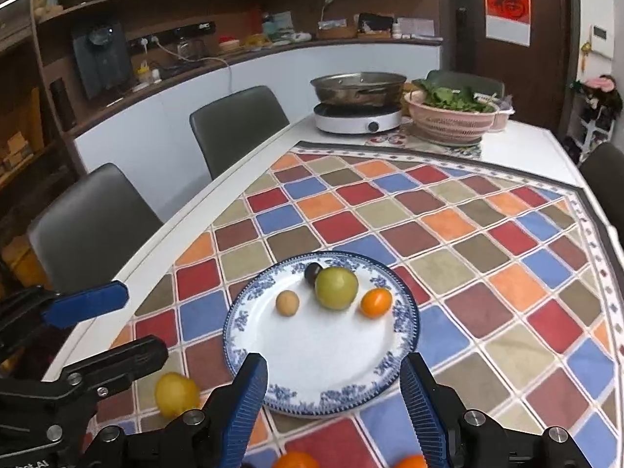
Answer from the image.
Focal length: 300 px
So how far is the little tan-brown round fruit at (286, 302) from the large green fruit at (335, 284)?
Roughly 6.1 centimetres.
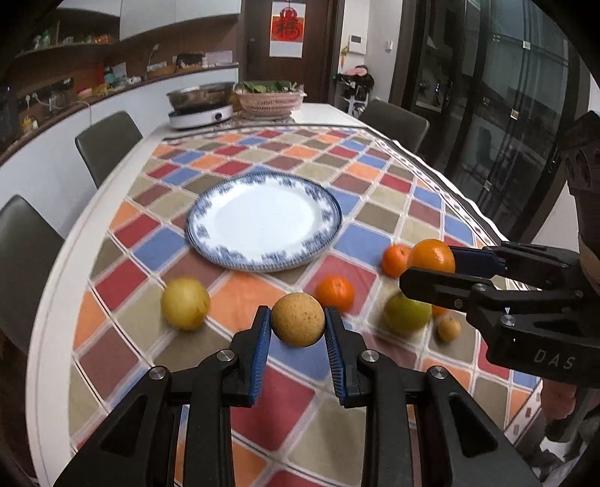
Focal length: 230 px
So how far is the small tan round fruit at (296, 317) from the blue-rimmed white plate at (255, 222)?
Roughly 22.6 centimetres.
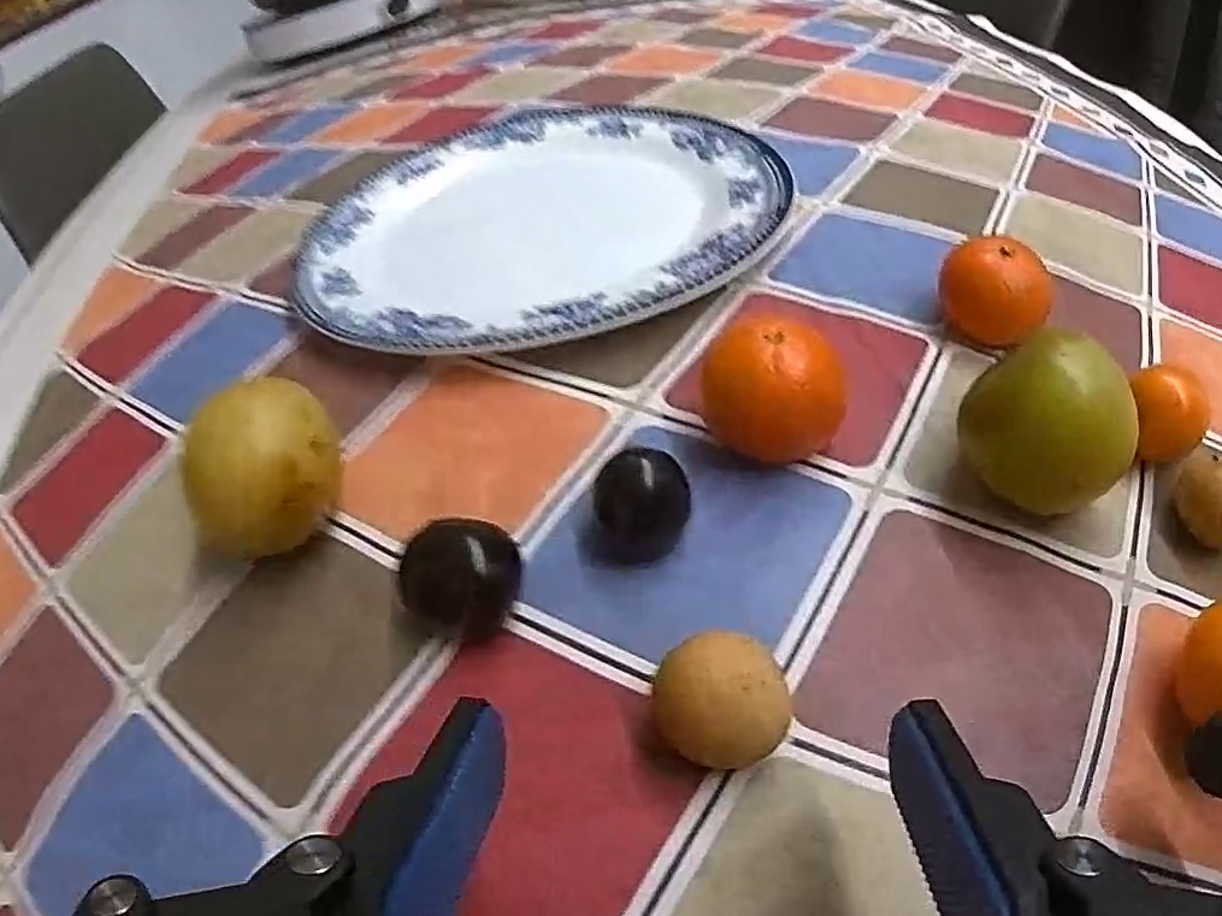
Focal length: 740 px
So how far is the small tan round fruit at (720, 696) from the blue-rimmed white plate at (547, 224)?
Roughly 23.2 centimetres.
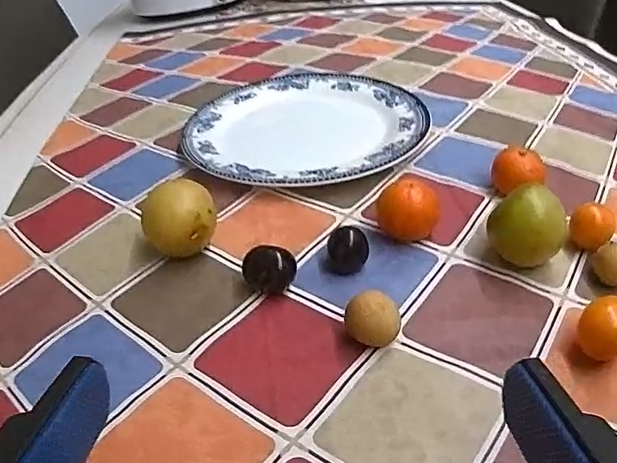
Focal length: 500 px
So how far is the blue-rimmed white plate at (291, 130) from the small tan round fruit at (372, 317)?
Roughly 24.2 centimetres.
